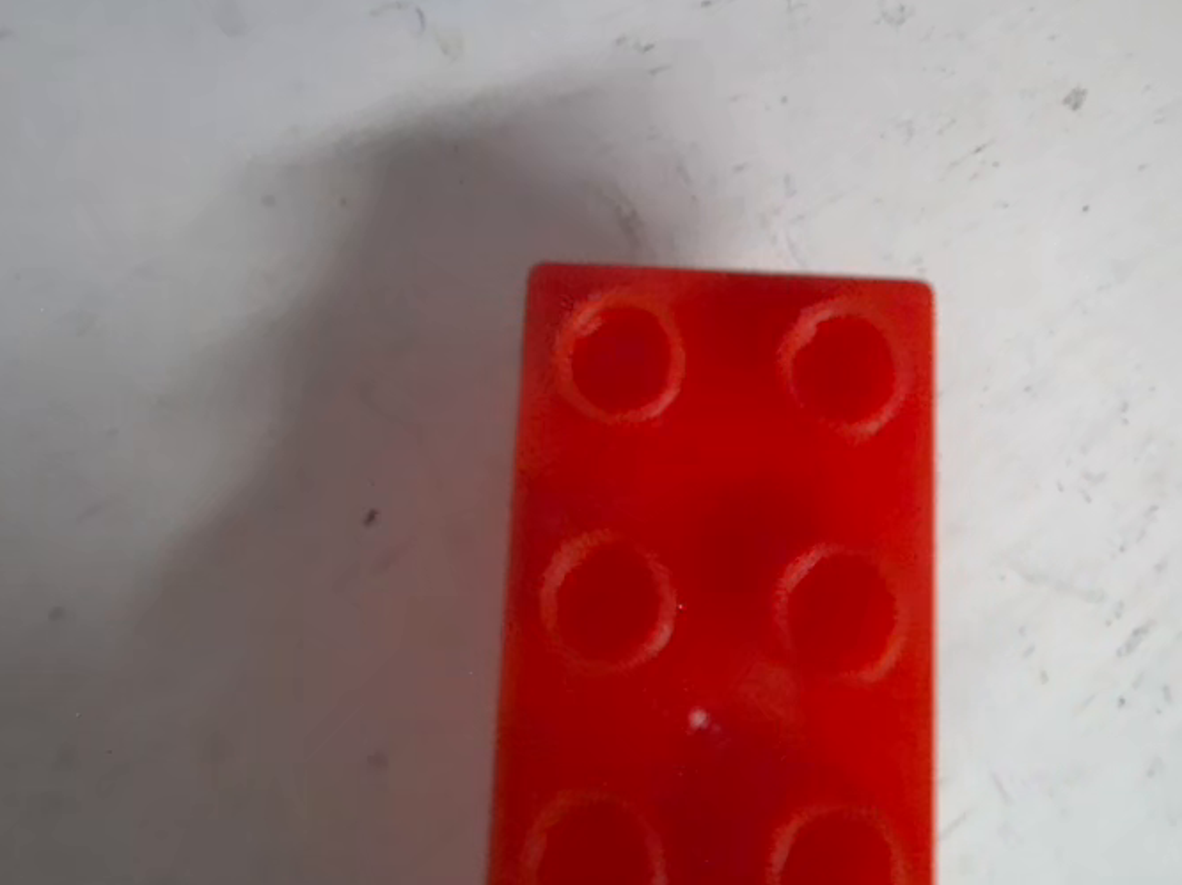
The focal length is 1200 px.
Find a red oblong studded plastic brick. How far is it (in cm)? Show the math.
Pixel: (721, 651)
Opposite edges: (495, 755), (932, 776)
Size in the image = sqrt((932 - 495)^2 + (776 - 755)^2) = 438 px
Actual size ≈ 3.0 cm
Distance = focal length * actual size / size in the image = 1200 * 3.0 / 438 = 8.2 cm
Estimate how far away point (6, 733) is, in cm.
9.8
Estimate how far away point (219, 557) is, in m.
0.11
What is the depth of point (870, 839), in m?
0.08
